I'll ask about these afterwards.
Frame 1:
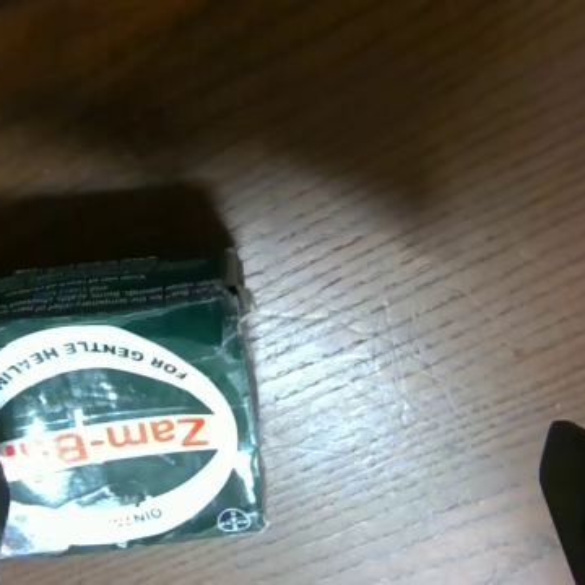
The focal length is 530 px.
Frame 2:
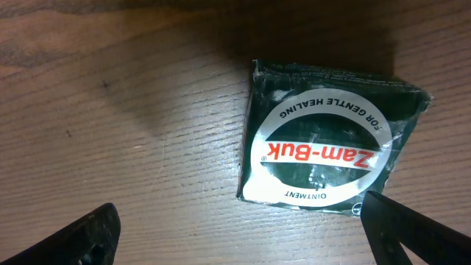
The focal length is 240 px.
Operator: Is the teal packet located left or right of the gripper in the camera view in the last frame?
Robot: right
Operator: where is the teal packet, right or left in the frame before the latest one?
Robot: left
